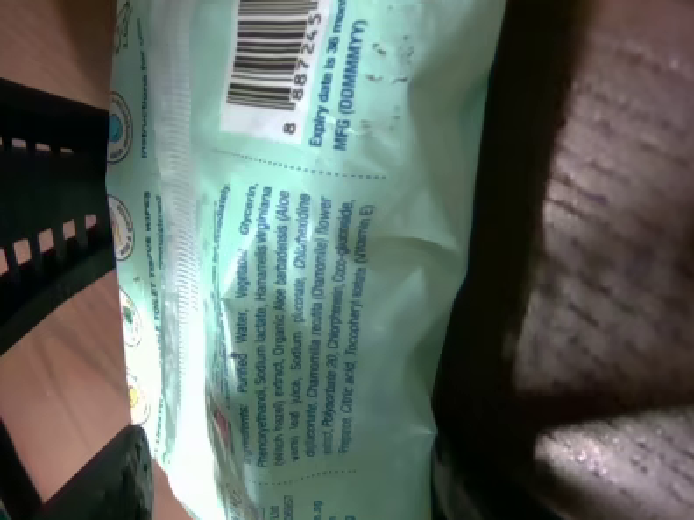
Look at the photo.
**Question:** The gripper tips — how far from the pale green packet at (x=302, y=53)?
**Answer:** around 66 millimetres

